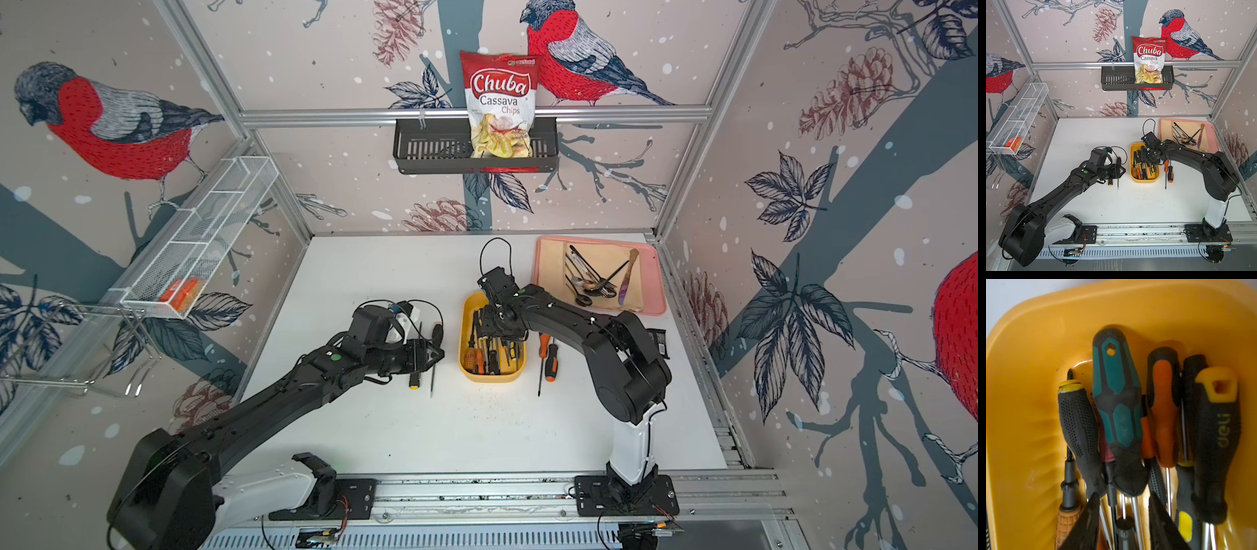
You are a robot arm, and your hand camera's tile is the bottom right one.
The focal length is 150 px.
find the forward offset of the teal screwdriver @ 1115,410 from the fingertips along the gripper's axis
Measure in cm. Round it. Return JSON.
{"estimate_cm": 2}
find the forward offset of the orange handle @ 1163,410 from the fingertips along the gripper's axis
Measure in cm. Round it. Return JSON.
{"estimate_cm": 4}
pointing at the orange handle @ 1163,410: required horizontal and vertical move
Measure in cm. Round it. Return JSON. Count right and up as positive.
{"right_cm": 3, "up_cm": 4}
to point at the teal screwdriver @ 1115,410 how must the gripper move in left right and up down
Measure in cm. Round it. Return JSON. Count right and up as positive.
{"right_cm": 0, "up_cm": 5}
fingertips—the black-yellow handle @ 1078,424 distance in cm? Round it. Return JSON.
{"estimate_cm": 5}
